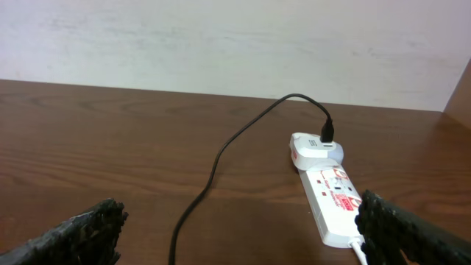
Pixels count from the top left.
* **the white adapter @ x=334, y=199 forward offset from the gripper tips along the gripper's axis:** 16 cm.
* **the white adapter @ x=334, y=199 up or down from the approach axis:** Down.
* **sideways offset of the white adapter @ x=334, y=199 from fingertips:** Right by 12 cm.
